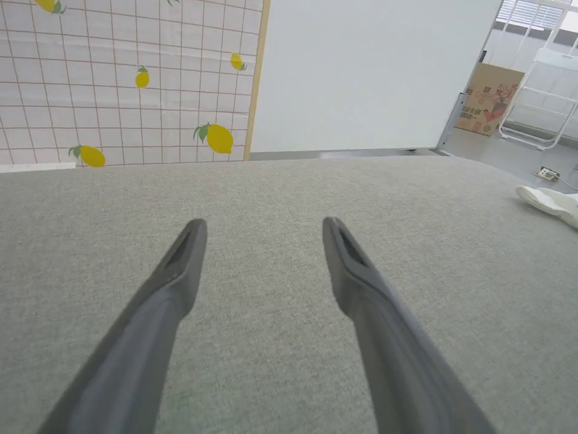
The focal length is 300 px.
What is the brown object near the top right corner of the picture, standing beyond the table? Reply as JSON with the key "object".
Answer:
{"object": "cardboard box"}
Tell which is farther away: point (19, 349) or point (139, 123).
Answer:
Point (139, 123) sits farther back.
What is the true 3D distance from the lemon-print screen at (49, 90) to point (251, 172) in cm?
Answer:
I get 59.3 cm.
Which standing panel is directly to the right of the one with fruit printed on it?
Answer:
The plain white panel
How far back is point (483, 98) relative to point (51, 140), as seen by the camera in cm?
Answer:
Point (483, 98) is 200.0 cm farther back.
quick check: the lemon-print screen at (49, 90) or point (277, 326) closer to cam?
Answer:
Going with point (277, 326).
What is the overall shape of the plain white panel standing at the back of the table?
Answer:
Four-sided, roughly rectangular
